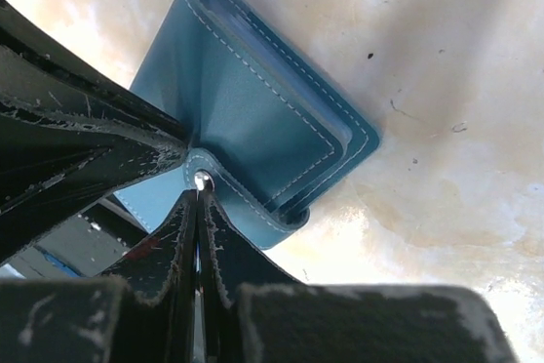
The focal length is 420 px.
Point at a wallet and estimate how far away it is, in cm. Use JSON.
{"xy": [283, 137], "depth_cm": 12.9}
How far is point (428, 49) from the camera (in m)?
0.111
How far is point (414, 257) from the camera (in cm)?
13.9
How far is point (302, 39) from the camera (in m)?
0.131
